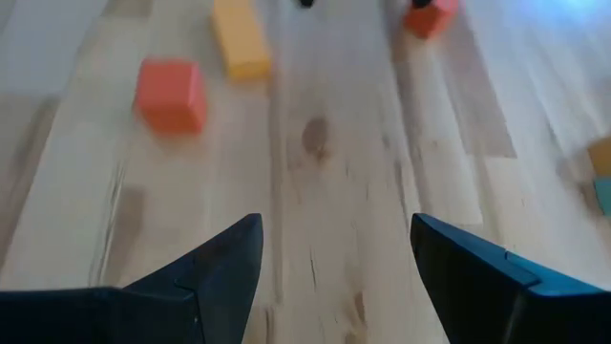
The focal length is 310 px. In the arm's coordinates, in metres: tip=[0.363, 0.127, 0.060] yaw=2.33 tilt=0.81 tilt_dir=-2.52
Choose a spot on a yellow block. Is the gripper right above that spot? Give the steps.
Yellow block: at (241, 39)
Going straight down, the gripper lands at: (312, 261)
Error right in the image ≈ -0.052 m
Error up in the image ≈ 0.139 m
Image right, in the arm's axes = (cos(yaw), sin(yaw)) = (cos(2.33), sin(2.33)) = (-0.688, 0.725)
Image up, in the arm's axes = (-sin(yaw), cos(yaw)) = (-0.725, -0.688)
Move = error right · image right + error up · image up = -0.052 · (-0.688, 0.725) + 0.139 · (-0.725, -0.688) = (-0.065, -0.133) m
New position = tip + move = (0.363, 0.127) + (-0.065, -0.133) = (0.298, -0.006) m
Length of the move = √((-0.065)² + (-0.133)²) = 0.148 m
Lined up (within 0.02 m)? 0.148 ≥ 0.02, so no
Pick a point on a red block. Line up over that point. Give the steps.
Red block: at (170, 95)
Going straight down, the gripper lands at: (312, 261)
Error right in the image ≈ -0.082 m
Error up in the image ≈ 0.076 m
Image right, in the arm's axes = (cos(yaw), sin(yaw)) = (cos(2.33), sin(2.33)) = (-0.688, 0.725)
Image up, in the arm's axes = (-sin(yaw), cos(yaw)) = (-0.725, -0.688)
Move = error right · image right + error up · image up = -0.082 · (-0.688, 0.725) + 0.076 · (-0.725, -0.688) = (0.001, -0.112) m
New position = tip + move = (0.363, 0.127) + (0.001, -0.112) = (0.364, 0.015) m
Length of the move = √(0.001² + (-0.112)²) = 0.112 m
Lined up already (within 0.02 m)? 0.112 ≥ 0.02, so no
